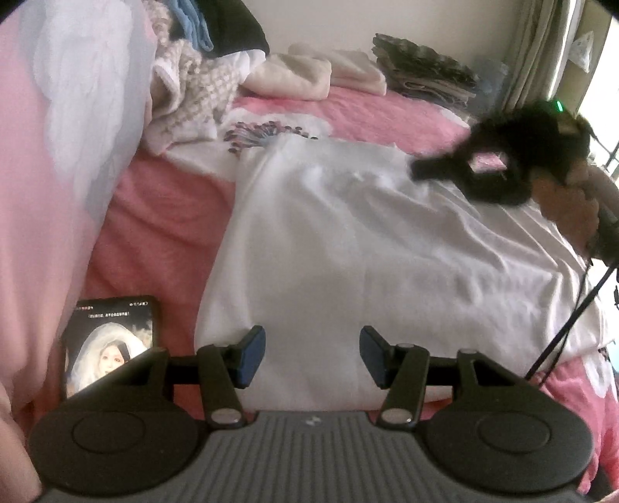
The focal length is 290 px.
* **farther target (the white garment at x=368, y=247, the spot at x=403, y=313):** the white garment at x=368, y=247
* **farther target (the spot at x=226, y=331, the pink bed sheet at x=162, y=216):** the pink bed sheet at x=162, y=216
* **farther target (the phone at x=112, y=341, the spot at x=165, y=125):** the spot at x=165, y=125
